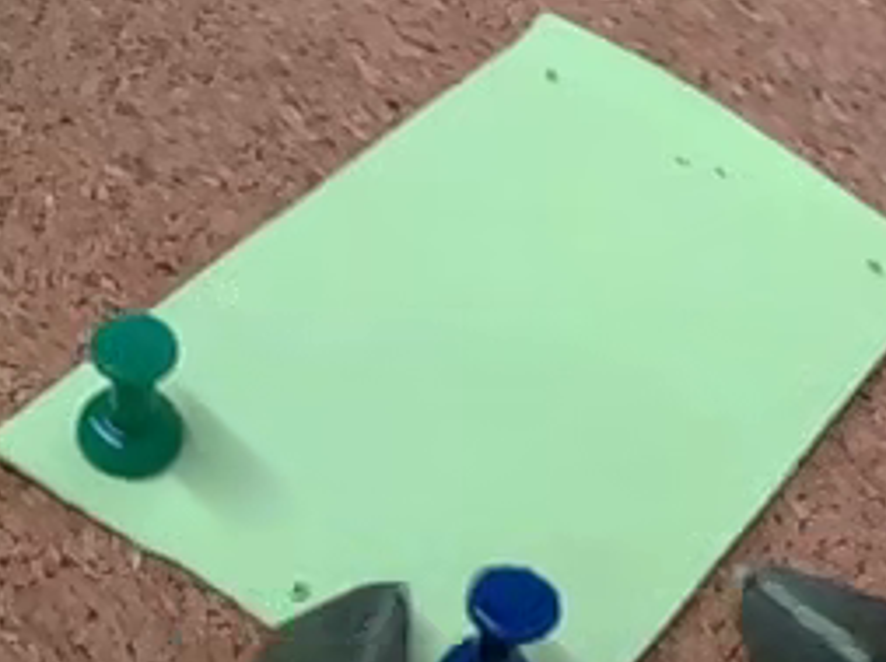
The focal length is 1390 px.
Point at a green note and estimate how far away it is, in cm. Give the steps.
Pixel: (551, 338)
Edge pixels: (291, 206), (720, 556)
Span in the image = √((720 − 291)² + (556 − 206)²) = 554 px
Physical span ≈ 5.2 cm
Distance = focal length × physical span ÷ span in the image = 1390 × 5.2 ÷ 554 = 13.0 cm
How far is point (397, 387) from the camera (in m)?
0.121
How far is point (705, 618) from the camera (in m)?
0.112
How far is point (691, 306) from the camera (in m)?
0.131
